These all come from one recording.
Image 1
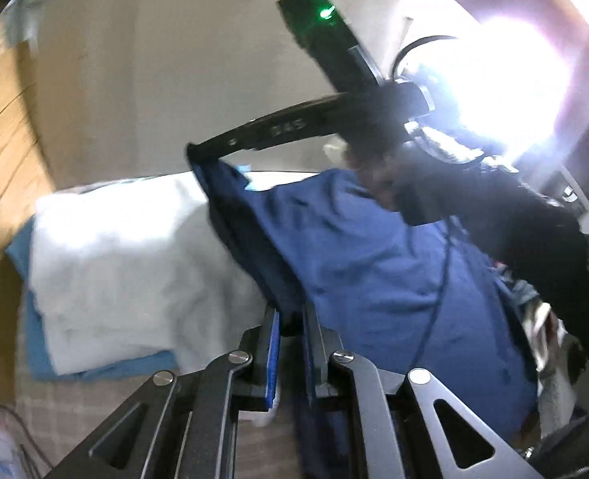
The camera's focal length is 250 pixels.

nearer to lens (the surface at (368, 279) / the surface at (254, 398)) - The surface at (254, 398).
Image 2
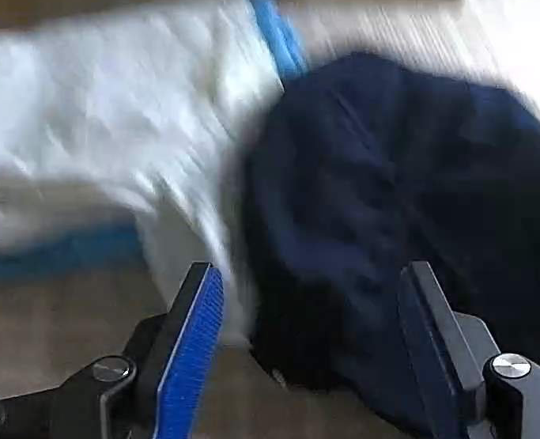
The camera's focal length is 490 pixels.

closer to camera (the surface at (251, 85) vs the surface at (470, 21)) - The surface at (251, 85).
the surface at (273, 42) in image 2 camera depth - 375 mm.
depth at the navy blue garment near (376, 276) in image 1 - 322 mm.
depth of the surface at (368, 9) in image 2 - 472 mm.
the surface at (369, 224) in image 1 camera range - 360 mm.
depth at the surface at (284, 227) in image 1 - 310 mm.
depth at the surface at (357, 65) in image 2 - 348 mm.
